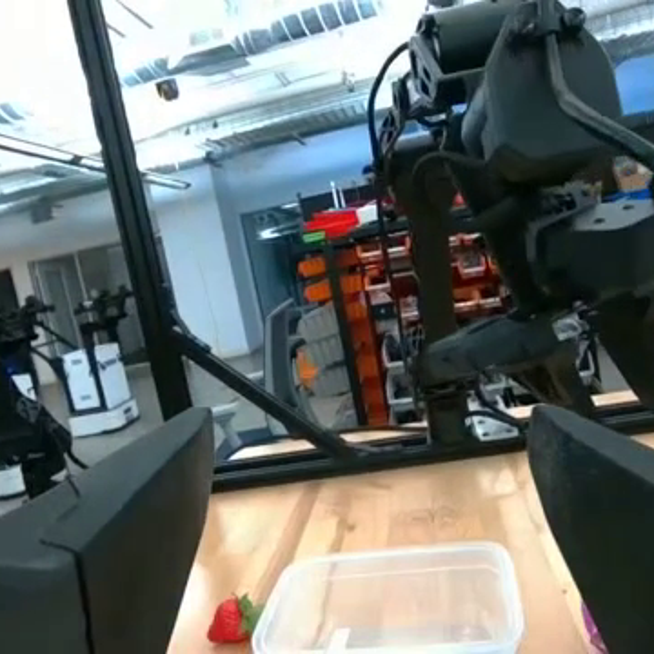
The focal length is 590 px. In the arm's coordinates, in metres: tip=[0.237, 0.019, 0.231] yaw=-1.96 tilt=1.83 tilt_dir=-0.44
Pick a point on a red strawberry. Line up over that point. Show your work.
Red strawberry: pixel (235, 614)
Spot straight below the gripper: below the image
Gap right in the image: about -0.122 m
Gap up in the image: about 0.338 m
Image right, in the arm's axes = (cos(yaw), sin(yaw)) = (cos(-1.96), sin(-1.96)) = (-0.379, -0.925)
Image up, in the arm's axes = (-sin(yaw), cos(yaw)) = (0.925, -0.379)
Move = gap right * image right + gap up * image up = -0.122 * (-0.379, -0.925) + 0.338 * (0.925, -0.379) = (0.359, -0.015) m
Goal = tip + move = (0.237, 0.019) + (0.359, -0.015) = (0.596, 0.004) m
Length of the move = sqrt(0.359^2 + (-0.015)^2) = 0.359 m
Lined up before the move (within 0.02 m)? 0.359 >= 0.02, so no
